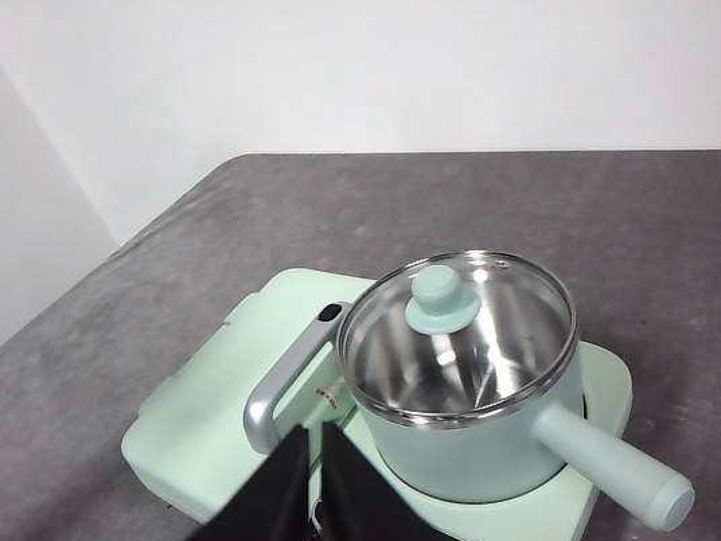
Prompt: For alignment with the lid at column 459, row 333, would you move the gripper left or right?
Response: Right

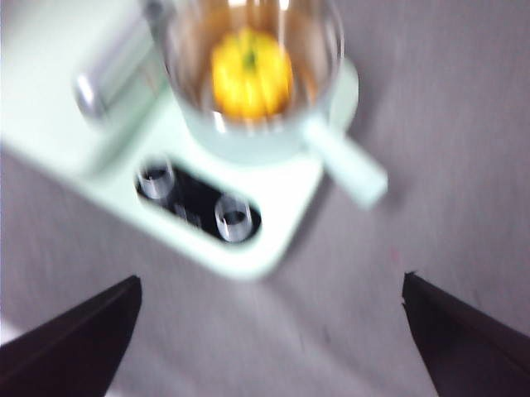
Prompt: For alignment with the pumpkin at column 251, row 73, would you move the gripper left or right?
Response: Left

